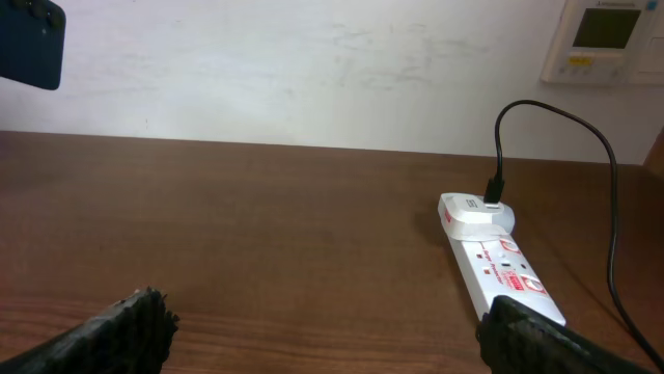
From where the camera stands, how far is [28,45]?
0.273 metres

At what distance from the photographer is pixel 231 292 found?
0.315 m

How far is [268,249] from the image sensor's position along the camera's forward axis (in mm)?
371

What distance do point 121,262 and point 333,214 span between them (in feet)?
0.792

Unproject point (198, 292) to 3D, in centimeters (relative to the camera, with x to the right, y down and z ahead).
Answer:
(-12.2, 9.9, 31.3)

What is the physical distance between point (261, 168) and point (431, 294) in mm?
329

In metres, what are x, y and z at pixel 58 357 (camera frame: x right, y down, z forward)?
(-0.048, 0.030, 0.059)

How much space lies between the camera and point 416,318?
298 mm

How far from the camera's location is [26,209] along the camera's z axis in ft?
1.367

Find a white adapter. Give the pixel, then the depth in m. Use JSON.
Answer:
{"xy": [476, 212], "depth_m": 0.346}

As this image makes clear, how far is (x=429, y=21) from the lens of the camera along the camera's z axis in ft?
1.705

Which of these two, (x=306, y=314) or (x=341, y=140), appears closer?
(x=306, y=314)

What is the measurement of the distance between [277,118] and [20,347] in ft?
1.479

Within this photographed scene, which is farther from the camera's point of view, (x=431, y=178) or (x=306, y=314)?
(x=431, y=178)

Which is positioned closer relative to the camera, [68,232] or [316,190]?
[68,232]

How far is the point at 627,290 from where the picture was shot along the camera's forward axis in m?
0.339

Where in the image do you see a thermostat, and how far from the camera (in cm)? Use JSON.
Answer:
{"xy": [607, 36], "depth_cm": 50.7}

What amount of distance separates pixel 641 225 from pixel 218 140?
667 mm

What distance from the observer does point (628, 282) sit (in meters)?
0.350
